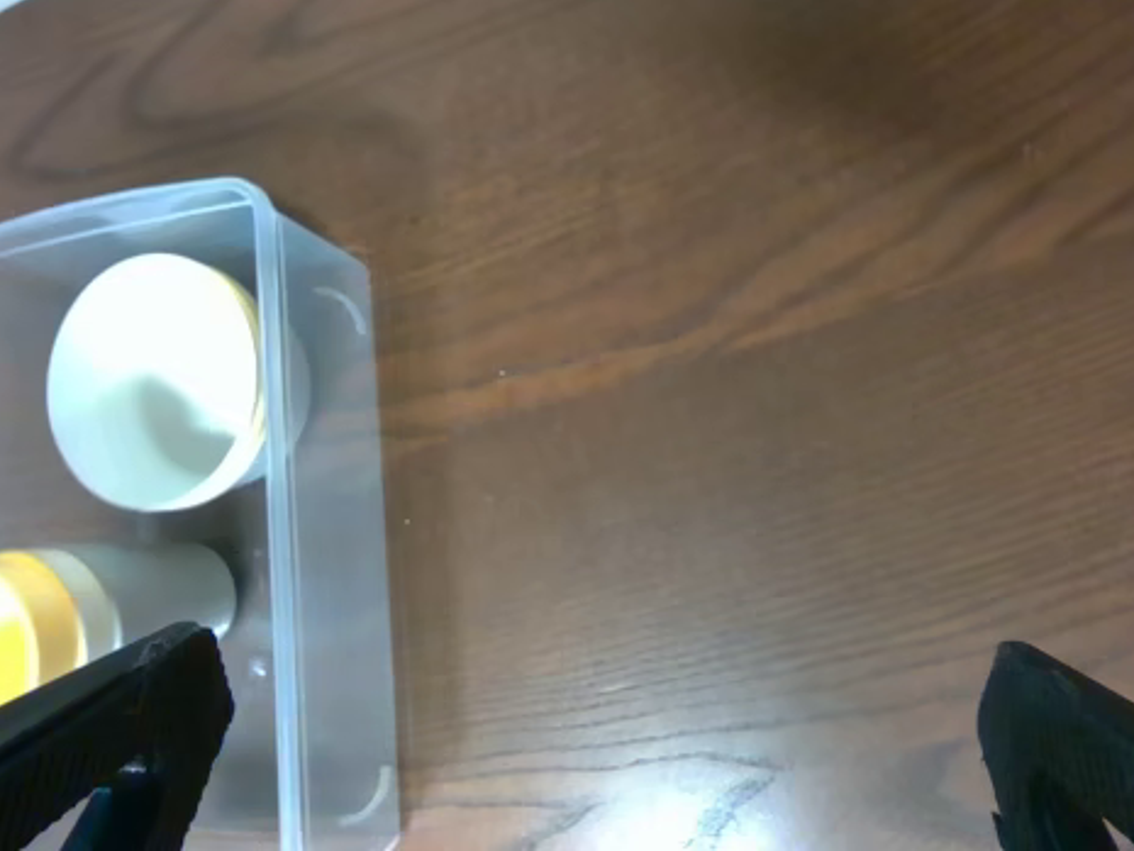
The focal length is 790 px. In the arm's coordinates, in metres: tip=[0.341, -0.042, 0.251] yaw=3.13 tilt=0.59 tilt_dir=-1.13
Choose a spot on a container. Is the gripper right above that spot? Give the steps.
Container: pixel (303, 774)
Where the gripper would land: (763, 546)
Gap right in the image ~ -0.164 m
Gap up in the image ~ -0.083 m
Image right, in the arm's axes = (cos(yaw), sin(yaw)) = (cos(3.13), sin(3.13)) = (-1.000, 0.012)
Image up, in the arm's axes = (-sin(yaw), cos(yaw)) = (-0.012, -1.000)
Move = gap right * image right + gap up * image up = -0.164 * (-1.000, 0.012) + (-0.083) * (-0.012, -1.000) = (0.165, 0.081) m
New position = tip + move = (0.341, -0.042) + (0.165, 0.081) = (0.506, 0.039) m
Length of the move = sqrt(0.165**2 + 0.081**2) = 0.184 m
Lined up (within 0.02 m)? 0.184 >= 0.02, so no
